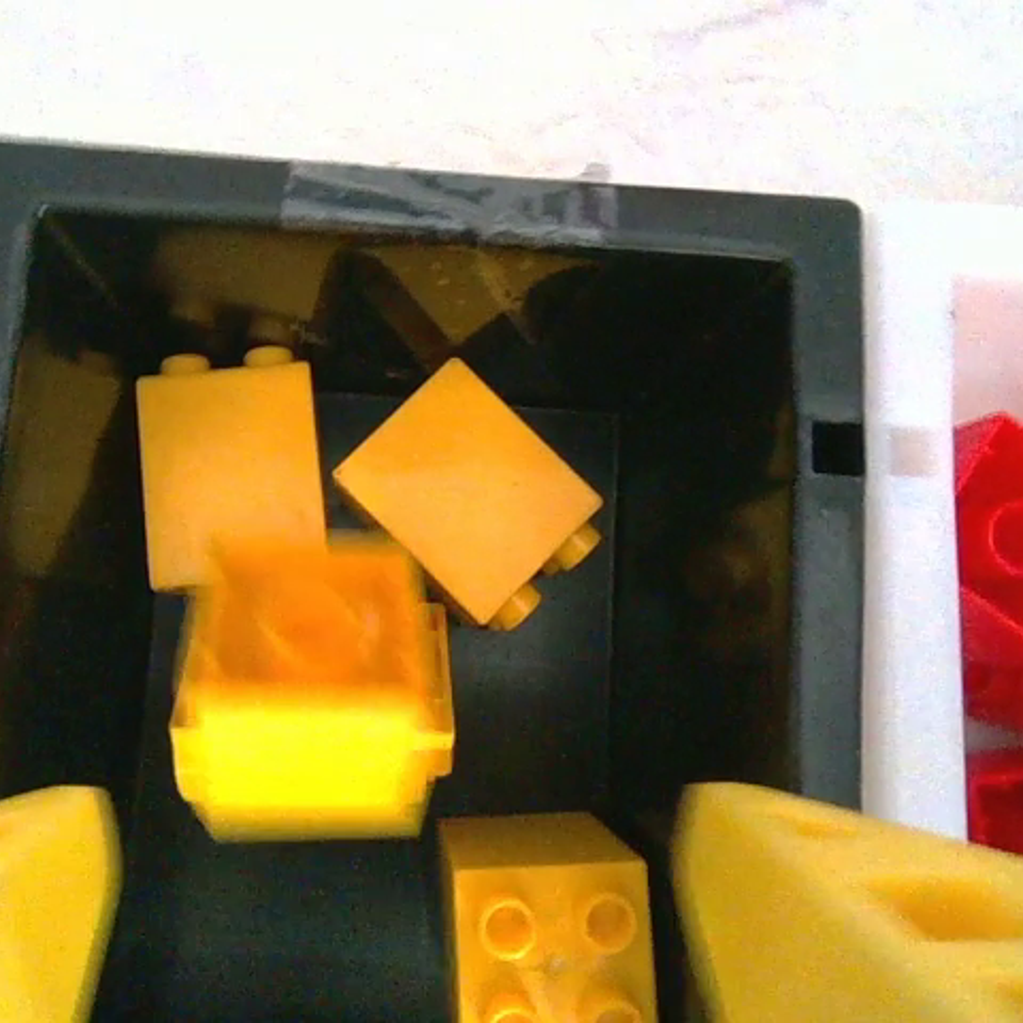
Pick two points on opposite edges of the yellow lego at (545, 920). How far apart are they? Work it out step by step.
Actual span ≈ 3.2 cm
Edge pixels: (450, 925), (648, 915)
Apparent span = √((648 - 450)² + (925 - 915)²) = 198 px
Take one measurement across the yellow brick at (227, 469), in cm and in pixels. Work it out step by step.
Actual span ≈ 3.1 cm
Edge pixels: (144, 475), (316, 463)
Apparent span = √((316 - 144)² + (475 - 463)²) = 172 px
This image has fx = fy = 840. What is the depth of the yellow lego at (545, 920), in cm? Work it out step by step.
Distance from the camera = focal length × actual span / apparent span = 840 × 3.2 / 198 = 13.6 cm
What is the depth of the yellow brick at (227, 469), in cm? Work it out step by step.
Distance from the camera = focal length × actual span / apparent span = 840 × 3.1 / 172 = 15.1 cm
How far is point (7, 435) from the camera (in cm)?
10.7
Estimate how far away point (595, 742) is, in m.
0.175
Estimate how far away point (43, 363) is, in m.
0.114
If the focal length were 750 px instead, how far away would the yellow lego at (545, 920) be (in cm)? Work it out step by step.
Distance from the camera = focal length × actual span / apparent span = 750 × 3.2 / 198 = 12.1 cm
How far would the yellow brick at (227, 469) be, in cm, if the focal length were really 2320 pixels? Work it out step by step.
Distance from the camera = focal length × actual span / apparent span = 2320 × 3.1 / 172 = 41.8 cm
